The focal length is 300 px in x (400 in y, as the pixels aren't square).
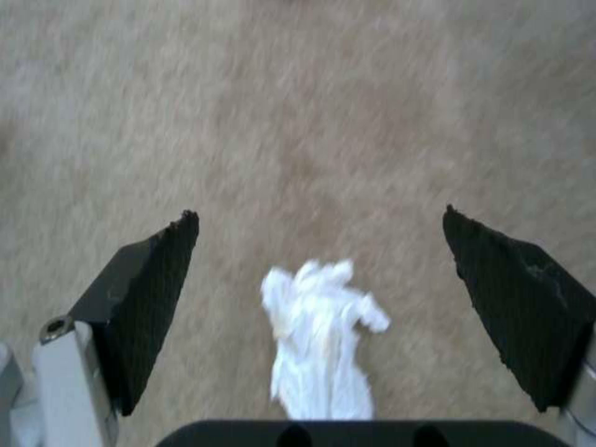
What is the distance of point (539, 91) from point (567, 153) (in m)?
0.08

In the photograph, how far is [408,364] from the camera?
0.24 m

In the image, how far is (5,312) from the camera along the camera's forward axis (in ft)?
0.84

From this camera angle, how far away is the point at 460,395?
9.08 inches

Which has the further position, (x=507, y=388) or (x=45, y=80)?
(x=45, y=80)

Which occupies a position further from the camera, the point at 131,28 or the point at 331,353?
the point at 131,28

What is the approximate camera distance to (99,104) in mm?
359

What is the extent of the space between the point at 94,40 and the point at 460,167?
48.1 centimetres

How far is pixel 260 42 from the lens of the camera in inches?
16.06

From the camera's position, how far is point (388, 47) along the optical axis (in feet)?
1.33

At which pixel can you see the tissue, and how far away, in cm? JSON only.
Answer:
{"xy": [319, 336], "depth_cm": 22.4}

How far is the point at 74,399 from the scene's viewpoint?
5.8 centimetres

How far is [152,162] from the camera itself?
0.32 meters

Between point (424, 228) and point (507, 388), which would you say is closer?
point (507, 388)

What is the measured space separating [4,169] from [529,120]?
0.58m

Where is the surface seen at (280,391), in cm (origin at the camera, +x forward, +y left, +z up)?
(22.4, 1.3, -9.2)

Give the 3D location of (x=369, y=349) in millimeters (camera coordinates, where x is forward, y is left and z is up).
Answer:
(245, -58, -76)

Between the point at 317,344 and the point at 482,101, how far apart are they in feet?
1.01
